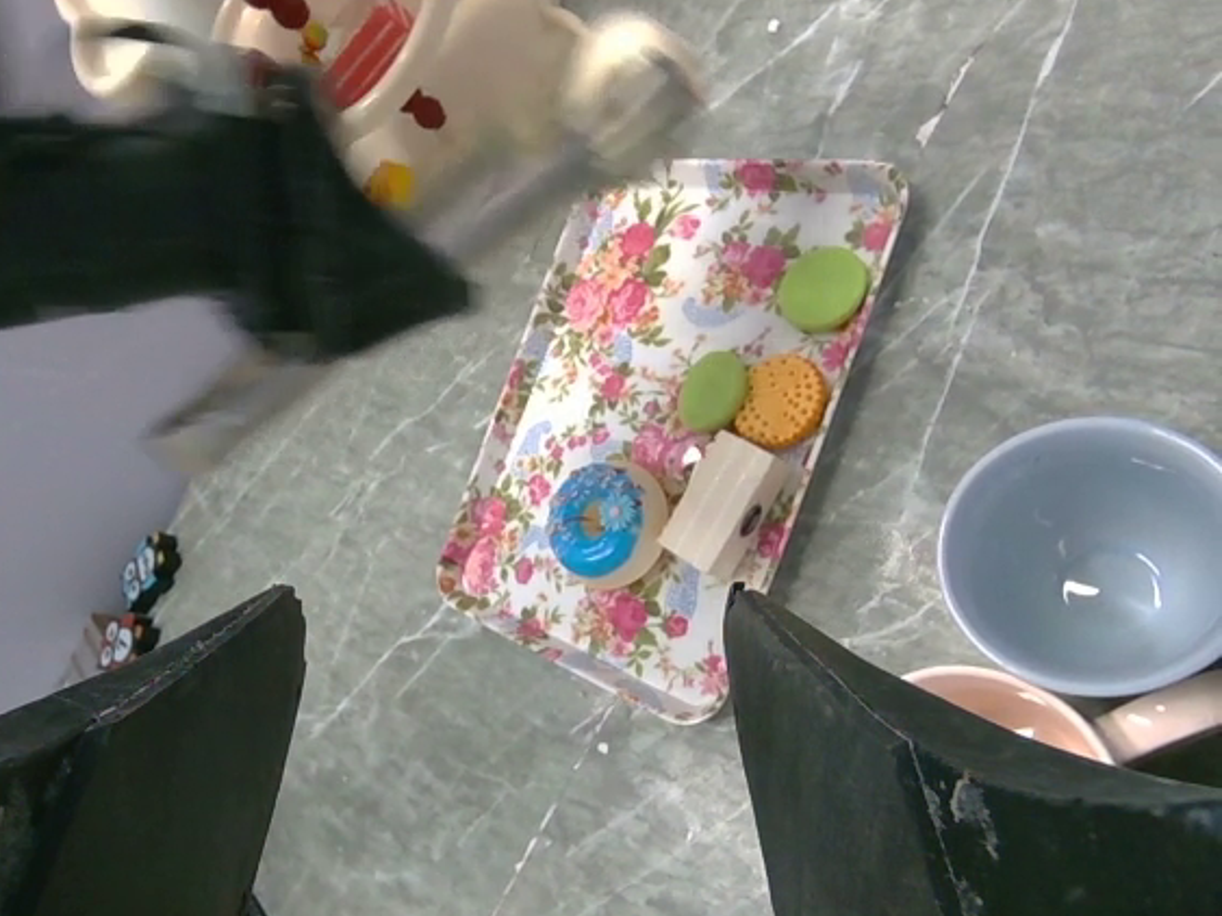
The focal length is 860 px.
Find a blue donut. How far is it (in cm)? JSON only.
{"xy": [597, 504], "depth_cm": 45.5}
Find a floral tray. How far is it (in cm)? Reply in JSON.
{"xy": [669, 265], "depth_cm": 50.2}
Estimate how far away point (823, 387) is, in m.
0.417
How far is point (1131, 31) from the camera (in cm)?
37.7
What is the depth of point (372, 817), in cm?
54.7
